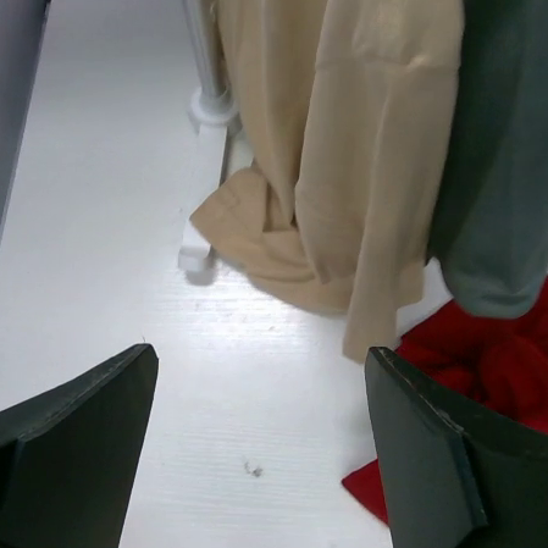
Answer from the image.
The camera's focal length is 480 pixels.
> Please check if the fingers are aligned to the beige garment at (344, 84) within 0.8 inches.
No.
> How much reach is still needed along the approach axis to get level with the beige garment at (344, 84)? Round it. Say it as you would aloud.
Four inches.
> Need the left-right offset of the dark grey garment at (493, 228) wrt the fingertips. Round it. Say it as you would aloud.
Four inches to the right.
